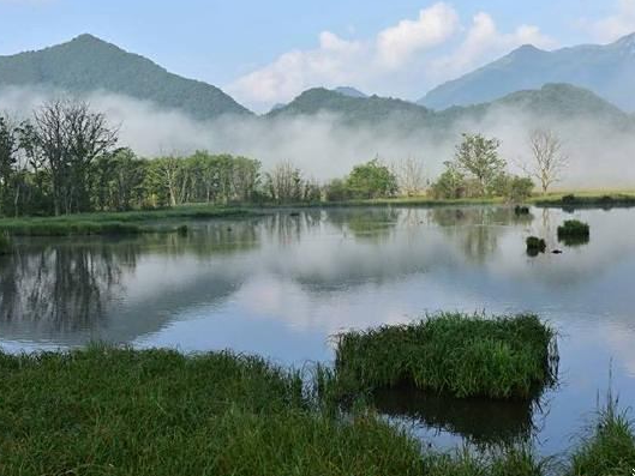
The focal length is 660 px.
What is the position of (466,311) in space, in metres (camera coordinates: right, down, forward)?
(3.90, 1.92, 17.29)

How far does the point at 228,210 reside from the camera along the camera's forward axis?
75063mm

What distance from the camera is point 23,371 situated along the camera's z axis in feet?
34.5

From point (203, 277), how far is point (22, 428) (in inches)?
703

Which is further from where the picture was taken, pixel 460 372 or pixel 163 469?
pixel 460 372

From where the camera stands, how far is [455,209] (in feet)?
243

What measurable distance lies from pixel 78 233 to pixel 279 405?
42.5 m

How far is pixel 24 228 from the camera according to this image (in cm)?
4757

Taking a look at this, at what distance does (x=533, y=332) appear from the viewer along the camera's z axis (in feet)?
41.4

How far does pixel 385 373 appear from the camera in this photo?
442 inches

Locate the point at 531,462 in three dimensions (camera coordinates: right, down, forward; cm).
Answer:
(229, 241, 711)

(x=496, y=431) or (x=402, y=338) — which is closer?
(x=496, y=431)

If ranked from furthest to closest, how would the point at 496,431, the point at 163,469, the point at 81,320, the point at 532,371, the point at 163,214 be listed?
1. the point at 163,214
2. the point at 81,320
3. the point at 532,371
4. the point at 496,431
5. the point at 163,469

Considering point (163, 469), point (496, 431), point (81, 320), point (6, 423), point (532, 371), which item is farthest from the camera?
point (81, 320)

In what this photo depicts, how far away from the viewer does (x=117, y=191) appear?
73.5 metres

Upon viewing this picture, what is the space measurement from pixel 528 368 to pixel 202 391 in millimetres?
5311

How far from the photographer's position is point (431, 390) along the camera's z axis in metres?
10.9

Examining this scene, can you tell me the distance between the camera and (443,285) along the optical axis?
2175cm

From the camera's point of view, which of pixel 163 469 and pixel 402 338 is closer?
pixel 163 469

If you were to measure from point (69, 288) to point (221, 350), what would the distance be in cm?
1347

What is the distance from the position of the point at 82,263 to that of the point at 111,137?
152 ft

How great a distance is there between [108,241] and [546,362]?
34.8 metres

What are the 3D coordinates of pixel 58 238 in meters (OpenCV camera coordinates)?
(-18.10, 0.00, 45.76)
